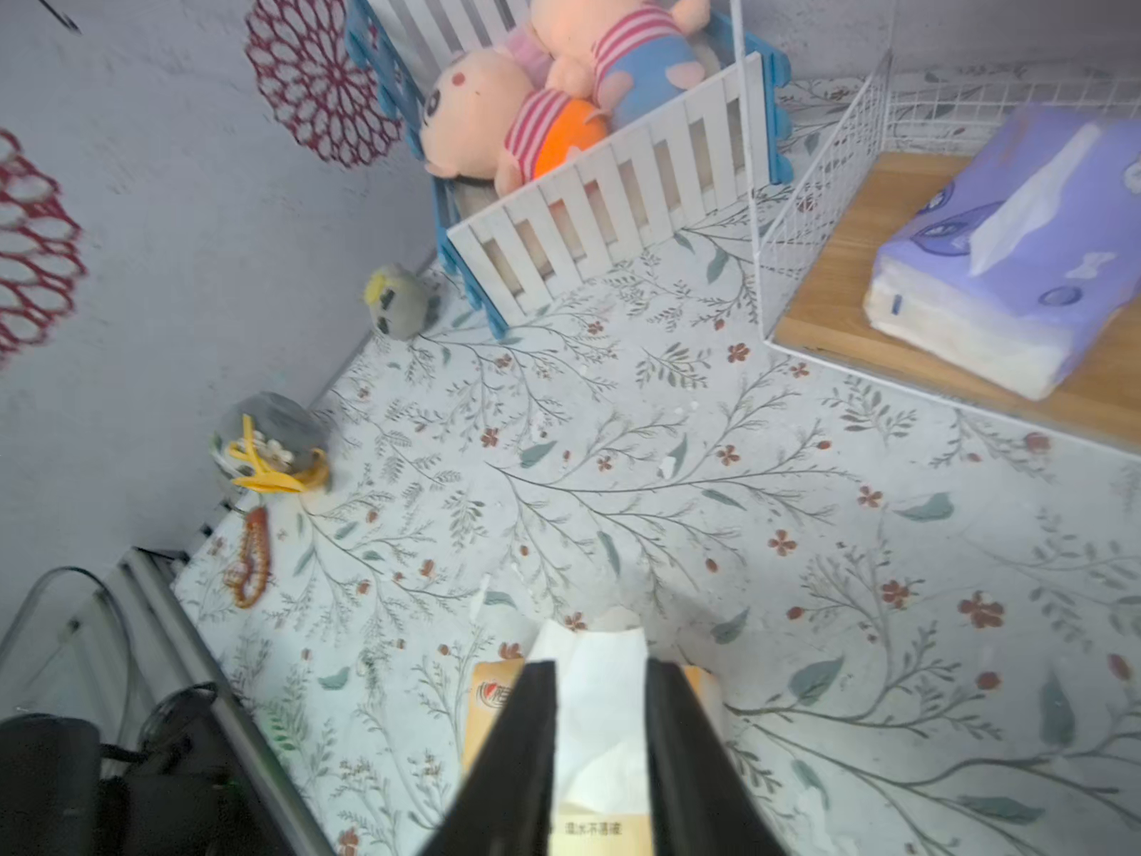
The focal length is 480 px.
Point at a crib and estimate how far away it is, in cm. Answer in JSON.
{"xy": [526, 245], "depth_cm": 41.8}
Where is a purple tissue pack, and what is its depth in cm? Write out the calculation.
Location: (1049, 233)
Edge pixels: (977, 155), (1135, 295)
Span in the image = √((1135 - 977)² + (295 - 155)²) = 211 px
True span ≈ 11.9 cm
Distance from the camera = focal length · true span / span in the image = 480 · 11.9 / 211 = 27.1 cm
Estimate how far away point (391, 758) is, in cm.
29.7
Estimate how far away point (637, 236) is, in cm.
44.7
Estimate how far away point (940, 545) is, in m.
0.25
